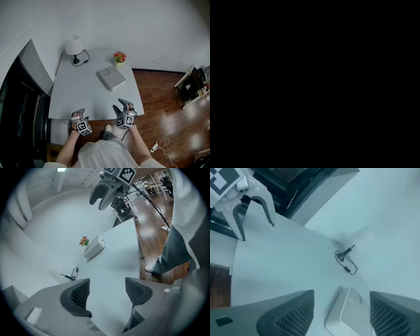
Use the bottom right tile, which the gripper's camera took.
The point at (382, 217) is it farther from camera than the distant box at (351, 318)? yes
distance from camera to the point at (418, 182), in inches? 24.8 in, roughly.
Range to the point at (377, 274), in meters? Its depth is about 0.905 m.
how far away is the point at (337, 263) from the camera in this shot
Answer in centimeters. Somewhere near 80.8 cm.
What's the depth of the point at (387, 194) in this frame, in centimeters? I'd say 77.3 cm.
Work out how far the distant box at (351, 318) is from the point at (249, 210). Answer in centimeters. I get 67.7 cm.
